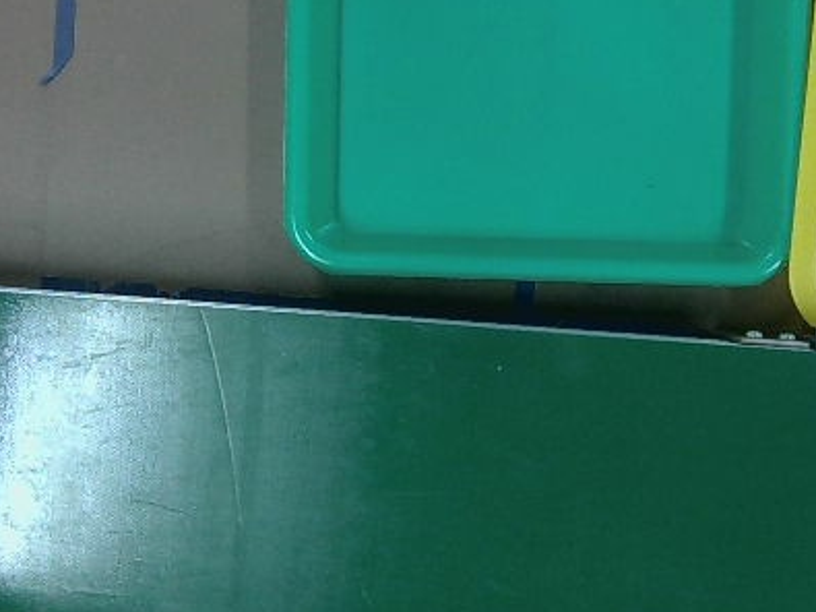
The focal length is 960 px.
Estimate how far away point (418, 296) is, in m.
0.497
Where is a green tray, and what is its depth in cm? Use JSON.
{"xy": [548, 21], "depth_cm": 48.5}
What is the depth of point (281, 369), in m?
0.431
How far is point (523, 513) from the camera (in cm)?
43.6
